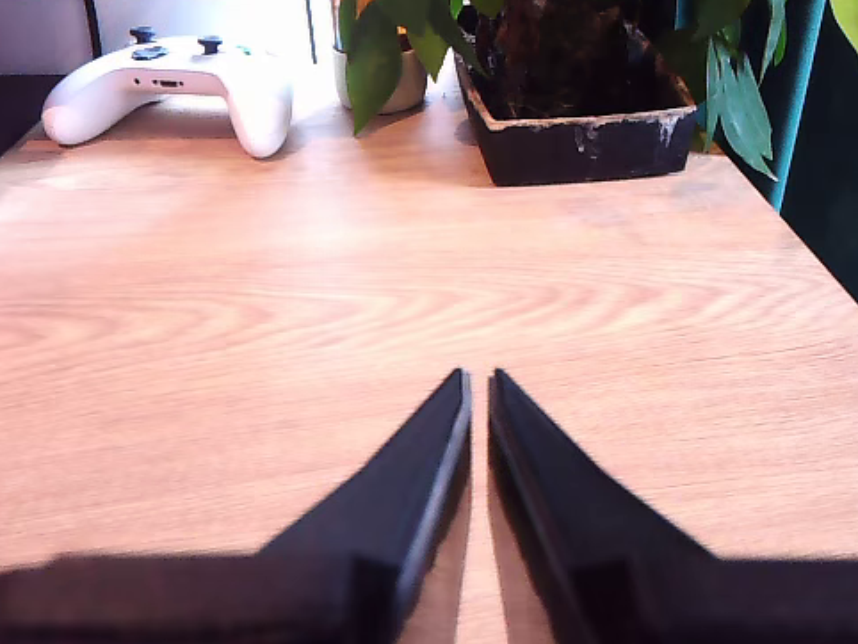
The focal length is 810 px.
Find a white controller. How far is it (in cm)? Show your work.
Position in the image: (155, 68)
Opposite edges: (59, 83), (290, 98)
Apparent span = √((290 − 59)² + (98 − 83)²) = 231 px
Actual span ≈ 14.7 cm
Distance = focal length × actual span / apparent span = 810 × 14.7 / 231 = 51.5 cm
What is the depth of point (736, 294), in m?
0.38
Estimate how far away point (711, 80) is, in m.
0.49
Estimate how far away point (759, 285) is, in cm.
38.5
